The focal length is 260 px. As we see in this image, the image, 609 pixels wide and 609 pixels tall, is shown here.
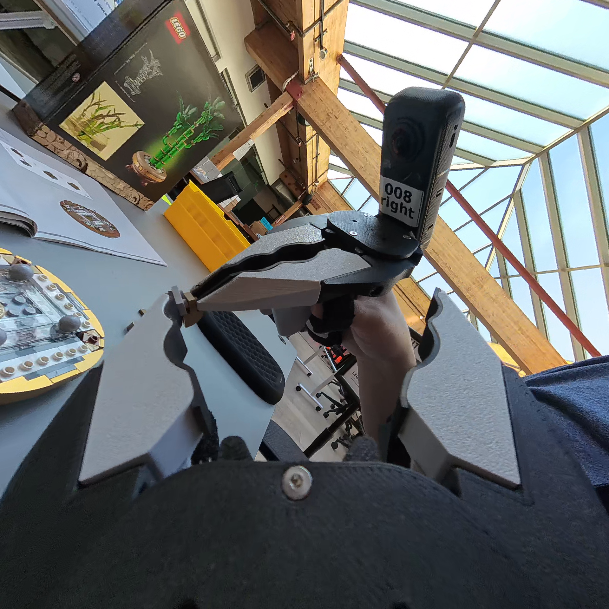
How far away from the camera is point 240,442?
0.09 m

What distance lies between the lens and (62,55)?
3.23 meters

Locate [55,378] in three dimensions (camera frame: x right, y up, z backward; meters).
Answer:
(-0.128, -0.038, -0.131)

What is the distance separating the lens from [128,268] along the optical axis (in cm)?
30.5

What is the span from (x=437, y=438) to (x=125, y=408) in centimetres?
8.0

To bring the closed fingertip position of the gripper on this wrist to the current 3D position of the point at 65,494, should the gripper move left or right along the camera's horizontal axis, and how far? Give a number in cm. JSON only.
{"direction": "left", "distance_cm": 4.8}

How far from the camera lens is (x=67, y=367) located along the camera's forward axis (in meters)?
0.14

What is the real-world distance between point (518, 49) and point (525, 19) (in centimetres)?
36.0

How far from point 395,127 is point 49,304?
24.1 cm

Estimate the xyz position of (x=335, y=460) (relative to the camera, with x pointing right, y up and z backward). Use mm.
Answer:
(294, -1499, -2456)

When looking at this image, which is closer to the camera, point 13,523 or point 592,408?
point 13,523

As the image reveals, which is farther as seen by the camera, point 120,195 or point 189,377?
point 120,195

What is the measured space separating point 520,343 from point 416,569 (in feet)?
19.20

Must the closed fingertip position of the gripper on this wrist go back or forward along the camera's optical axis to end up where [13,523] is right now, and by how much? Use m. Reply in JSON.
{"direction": "back", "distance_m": 0.104}

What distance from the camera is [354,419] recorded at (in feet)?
10.79

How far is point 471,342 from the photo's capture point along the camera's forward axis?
0.293 ft

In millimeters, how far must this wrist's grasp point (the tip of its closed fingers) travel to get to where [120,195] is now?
470

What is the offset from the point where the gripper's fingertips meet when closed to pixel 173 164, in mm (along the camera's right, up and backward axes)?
(-242, 243, -318)

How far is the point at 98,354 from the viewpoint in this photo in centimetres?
16.3

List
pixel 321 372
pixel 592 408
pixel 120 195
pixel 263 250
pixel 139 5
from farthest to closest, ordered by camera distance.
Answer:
pixel 321 372, pixel 120 195, pixel 139 5, pixel 592 408, pixel 263 250

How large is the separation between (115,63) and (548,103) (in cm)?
657.6

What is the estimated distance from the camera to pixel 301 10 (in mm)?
3283

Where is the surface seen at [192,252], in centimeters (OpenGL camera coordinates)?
(-25.6, 11.7, -58.2)

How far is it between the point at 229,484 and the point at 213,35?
6.09 metres

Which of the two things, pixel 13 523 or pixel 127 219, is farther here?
pixel 127 219

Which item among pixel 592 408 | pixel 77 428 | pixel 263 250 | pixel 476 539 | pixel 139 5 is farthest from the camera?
pixel 139 5

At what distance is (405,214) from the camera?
193mm
